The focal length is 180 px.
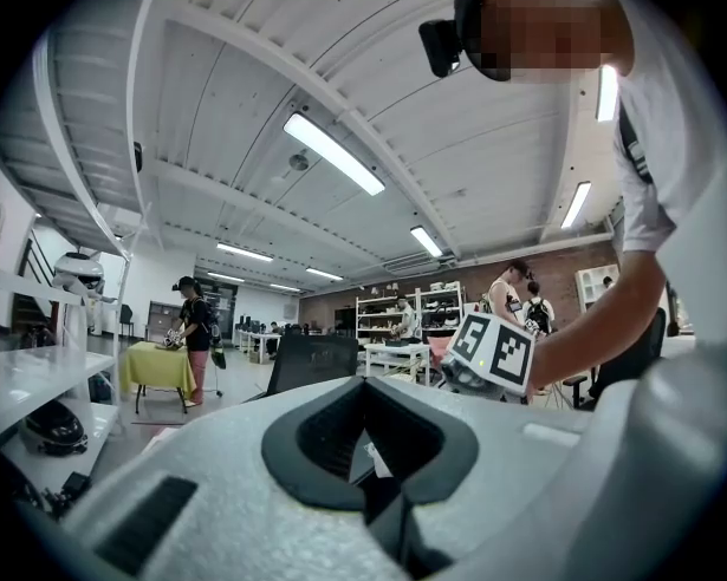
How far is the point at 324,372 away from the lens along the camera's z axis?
0.942 metres

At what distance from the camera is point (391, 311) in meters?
4.648

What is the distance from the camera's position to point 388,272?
190.92 inches

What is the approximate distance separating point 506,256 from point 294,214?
478.6 cm

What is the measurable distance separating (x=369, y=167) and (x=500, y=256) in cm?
378.9

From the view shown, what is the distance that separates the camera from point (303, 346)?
1007mm

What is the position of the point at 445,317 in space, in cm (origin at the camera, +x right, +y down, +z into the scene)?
(195.8, 63.8, 403.8)

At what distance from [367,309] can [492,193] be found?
13.058ft

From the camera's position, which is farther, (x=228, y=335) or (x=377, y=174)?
(x=228, y=335)

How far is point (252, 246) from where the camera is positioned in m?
3.906

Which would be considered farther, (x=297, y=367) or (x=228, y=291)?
(x=228, y=291)

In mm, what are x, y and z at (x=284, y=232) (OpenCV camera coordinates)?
(-1616, -1200, 3381)

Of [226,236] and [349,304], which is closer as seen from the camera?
[226,236]

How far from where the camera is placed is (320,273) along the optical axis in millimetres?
4879

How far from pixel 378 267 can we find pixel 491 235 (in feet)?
9.294

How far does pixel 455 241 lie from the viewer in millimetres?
3722

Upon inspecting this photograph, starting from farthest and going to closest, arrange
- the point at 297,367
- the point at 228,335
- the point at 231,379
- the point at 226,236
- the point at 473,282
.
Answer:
1. the point at 228,335
2. the point at 473,282
3. the point at 226,236
4. the point at 231,379
5. the point at 297,367

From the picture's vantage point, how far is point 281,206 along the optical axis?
2.639 metres

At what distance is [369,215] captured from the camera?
2976 mm

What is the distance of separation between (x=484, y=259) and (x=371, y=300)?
3114 mm

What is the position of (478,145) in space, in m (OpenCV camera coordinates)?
(1.309, -1.664, 1.498)

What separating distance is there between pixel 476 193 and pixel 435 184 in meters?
0.706

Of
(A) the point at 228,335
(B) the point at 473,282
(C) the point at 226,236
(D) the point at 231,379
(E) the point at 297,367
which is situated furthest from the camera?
(A) the point at 228,335
